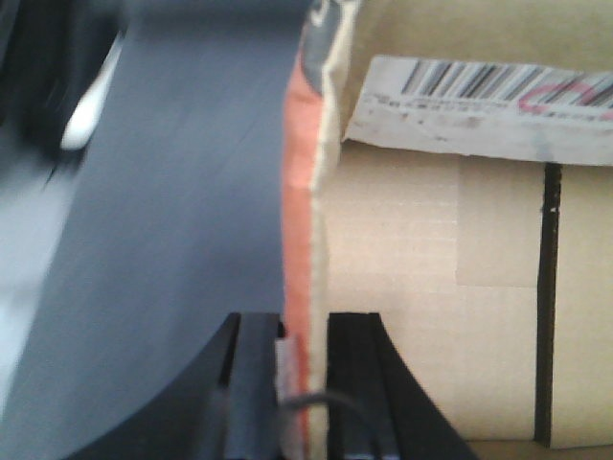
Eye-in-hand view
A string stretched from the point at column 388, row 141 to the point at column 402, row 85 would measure 6 cm.
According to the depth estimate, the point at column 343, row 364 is 9 cm from the camera.
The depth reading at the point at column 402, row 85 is 15 cm.
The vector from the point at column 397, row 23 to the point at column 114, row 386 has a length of 45 cm.
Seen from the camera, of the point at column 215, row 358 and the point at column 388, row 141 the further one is the point at column 388, row 141.
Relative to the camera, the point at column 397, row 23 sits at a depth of 12 cm.
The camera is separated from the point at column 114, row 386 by 46 cm.
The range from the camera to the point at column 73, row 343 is 47 cm.
